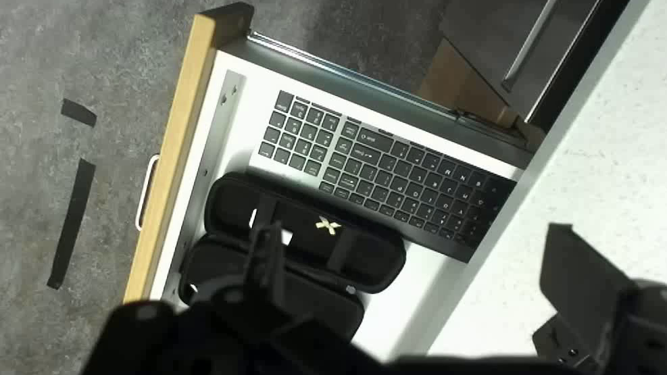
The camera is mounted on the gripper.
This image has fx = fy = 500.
Could you estimate how far the surface at (562,122) is from the camera?
Answer:
17.9 inches
Could you estimate how far the surface at (564,287) is from the camera?
Answer:
5.9 inches
Could you estimate how far the surface at (605,180) is from the camera?
Answer:
17.8 inches
Could you estimate how far the surface at (428,313) is from the camera?
Answer:
24.7 inches
Could you estimate how far the surface at (50,146) is from the camera?
Answer:
54.7 inches
